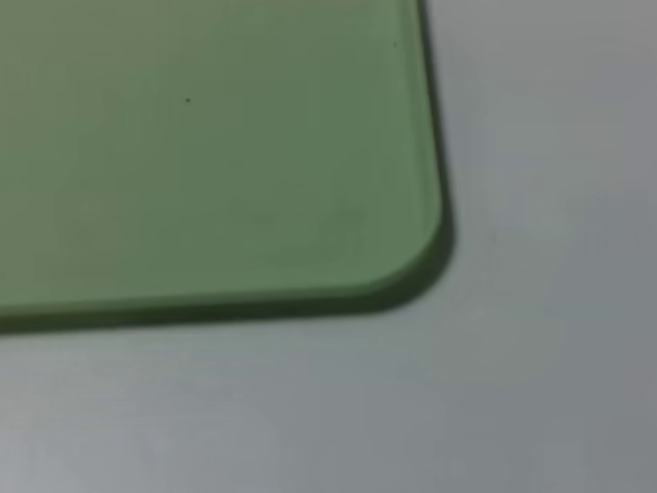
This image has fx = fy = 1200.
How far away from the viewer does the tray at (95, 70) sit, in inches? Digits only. 17.5
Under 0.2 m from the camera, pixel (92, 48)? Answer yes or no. No.
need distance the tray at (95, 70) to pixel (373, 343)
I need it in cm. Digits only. 14.9
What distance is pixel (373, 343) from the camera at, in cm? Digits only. 38.7
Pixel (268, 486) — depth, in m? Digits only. 0.362
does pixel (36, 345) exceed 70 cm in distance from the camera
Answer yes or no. No.
